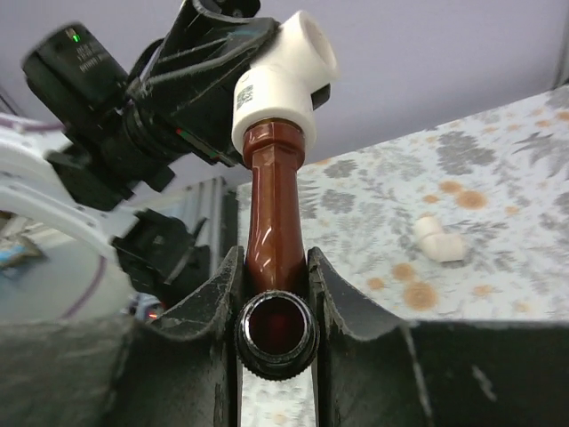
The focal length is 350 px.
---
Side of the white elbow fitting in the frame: right.
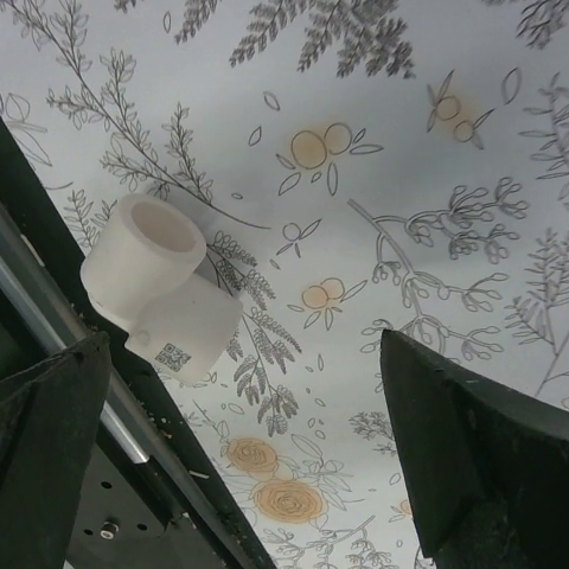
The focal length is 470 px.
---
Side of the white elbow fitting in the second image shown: left.
